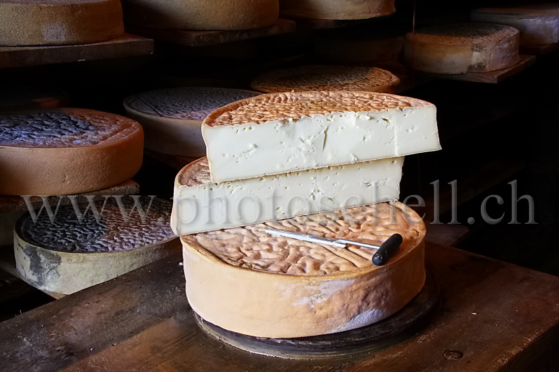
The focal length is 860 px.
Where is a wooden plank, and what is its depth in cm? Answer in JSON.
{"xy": [212, 35], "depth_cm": 167.3}
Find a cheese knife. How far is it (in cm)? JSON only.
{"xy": [343, 243], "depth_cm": 117.2}
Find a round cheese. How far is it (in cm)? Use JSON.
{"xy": [305, 273], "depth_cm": 110.9}
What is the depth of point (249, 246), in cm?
118.0
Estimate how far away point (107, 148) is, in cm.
145.7
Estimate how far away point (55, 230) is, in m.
1.596
